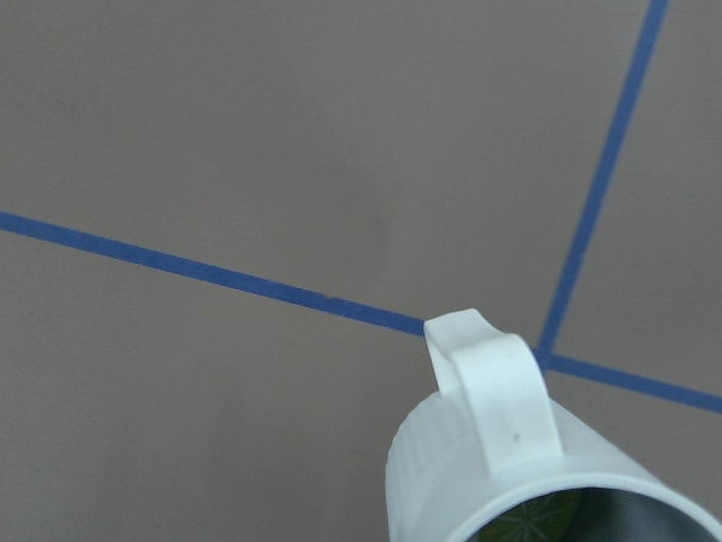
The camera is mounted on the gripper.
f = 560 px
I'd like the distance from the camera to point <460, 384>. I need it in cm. Looks like 14.4cm.
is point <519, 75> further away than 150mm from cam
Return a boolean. True
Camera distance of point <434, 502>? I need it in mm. Around 136mm.
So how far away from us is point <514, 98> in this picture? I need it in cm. 31.7cm from the camera.
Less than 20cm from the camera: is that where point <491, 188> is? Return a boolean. False
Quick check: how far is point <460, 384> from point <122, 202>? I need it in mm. 245mm
